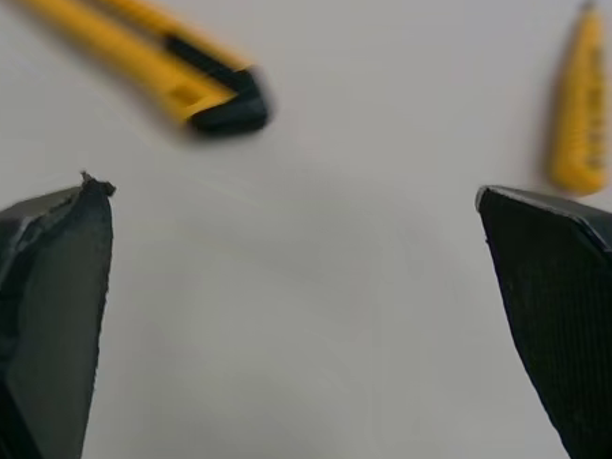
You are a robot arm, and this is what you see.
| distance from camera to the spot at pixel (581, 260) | 72 mm |
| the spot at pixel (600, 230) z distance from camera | 72 mm |
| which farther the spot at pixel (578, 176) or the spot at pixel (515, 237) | the spot at pixel (578, 176) |
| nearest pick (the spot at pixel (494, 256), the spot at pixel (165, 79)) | the spot at pixel (494, 256) |
